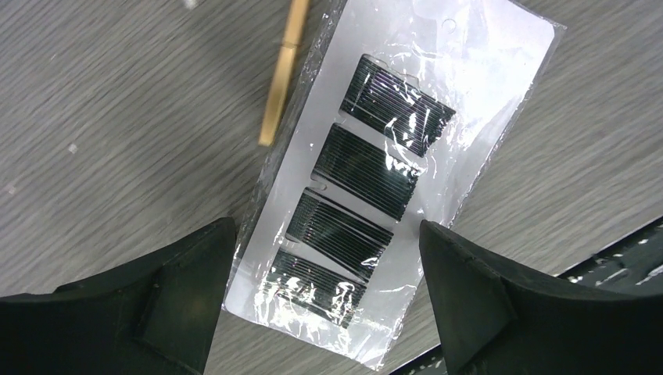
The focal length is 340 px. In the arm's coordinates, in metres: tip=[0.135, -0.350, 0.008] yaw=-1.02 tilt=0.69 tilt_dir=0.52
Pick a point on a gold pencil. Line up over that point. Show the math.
Gold pencil: pixel (295, 23)
Going straight down, the gripper lands at: (325, 230)
Error right in the picture: about -0.011 m
Error up in the picture: about 0.085 m
Picture right, in the arm's axes = (cos(yaw), sin(yaw)) = (cos(-1.02), sin(-1.02)) = (0.523, -0.852)
Picture up, in the arm's axes = (-sin(yaw), cos(yaw)) = (0.852, 0.523)
Move = error right * picture right + error up * picture up = -0.011 * (0.523, -0.852) + 0.085 * (0.852, 0.523) = (0.067, 0.054) m
Target = tip + move = (0.135, -0.350) + (0.067, 0.054) = (0.202, -0.296) m
Distance to move = sqrt(0.067^2 + 0.054^2) = 0.086 m
Already lined up (within 0.02 m)? 0.086 >= 0.02, so no
